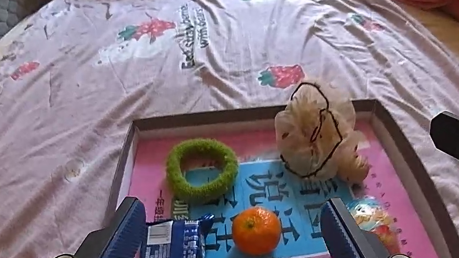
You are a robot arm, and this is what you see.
Seen from the camera, is the motion right or left when the hand shifts sideways from where the orange at pixel (255, 227) is to where the blue snack packet at pixel (172, 253) is?
=> Left
Were the blue snack packet at pixel (172, 253) and the orange at pixel (255, 227) swapped, would the camera then see the orange at pixel (255, 227) to the right or left of the blue snack packet at pixel (172, 253)?
=> Left
